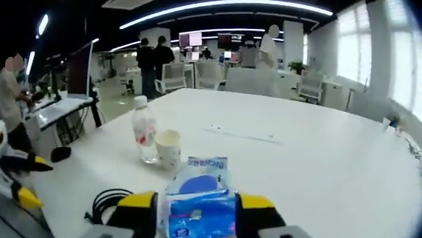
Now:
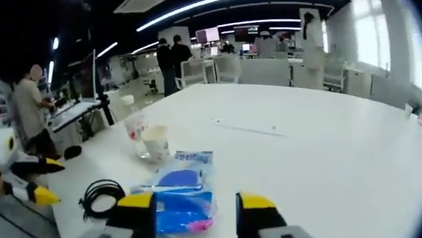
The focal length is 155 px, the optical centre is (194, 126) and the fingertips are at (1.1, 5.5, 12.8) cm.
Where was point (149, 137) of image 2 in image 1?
[164, 142]
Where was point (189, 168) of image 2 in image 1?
[208, 174]
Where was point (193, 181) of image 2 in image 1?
[213, 186]
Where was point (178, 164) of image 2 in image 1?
[193, 170]
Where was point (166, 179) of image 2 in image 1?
[186, 186]
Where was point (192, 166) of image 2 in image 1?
[210, 172]
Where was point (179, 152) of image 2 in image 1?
[192, 158]
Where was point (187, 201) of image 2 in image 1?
[224, 206]
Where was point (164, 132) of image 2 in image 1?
[178, 138]
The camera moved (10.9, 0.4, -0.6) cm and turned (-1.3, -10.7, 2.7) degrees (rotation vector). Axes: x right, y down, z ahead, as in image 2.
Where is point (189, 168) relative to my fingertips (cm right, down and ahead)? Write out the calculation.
In image 1: (208, 174)
Lens distortion: small
Corrected for the turn = (208, 174) rotated by (1.3, 10.7, -2.7) degrees = (240, 170)
Shift in x = 240 - 189 = 51 px
Pixels from centre = 240 - 194 = 46 px
Depth = (focal length · move right - pixels from centre · move ahead) / shift = (155 · 10.9 - 46 · (-0.6)) / 51 = (1689.5 - (-27.6)) / 51 = 1717.1 / 51 = 33.7 cm
Right of the camera ≈ -1.1 cm
Down from the camera ≈ 9.6 cm
From the fingertips = (right, down, depth) - fingertips = (-1.1, 9.6, 33.7) - (1.1, 5.5, 12.8) = (-2.2, 4.1, 20.9) cm
If I closed now, would that point be between the fingertips? no
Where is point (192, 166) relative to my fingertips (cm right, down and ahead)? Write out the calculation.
In image 1: (210, 172)
Lens distortion: small
Corrected for the turn = (210, 172) rotated by (1.3, 10.7, -2.7) degrees = (242, 168)
Shift in x = 242 - 192 = 50 px
Pixels from centre = 242 - 194 = 48 px
Depth = (focal length · move right - pixels from centre · move ahead) / shift = (155 · 10.9 - 48 · (-0.6)) / 50 = (1689.5 - (-28.8)) / 50 = 1718.3 / 50 = 34.4 cm
Right of the camera ≈ -0.4 cm
Down from the camera ≈ 9.2 cm
From the fingertips = (right, down, depth) - fingertips = (-0.4, 9.2, 34.4) - (1.1, 5.5, 12.8) = (-1.5, 3.7, 21.6) cm
If I closed now, would that point be between the fingertips? no
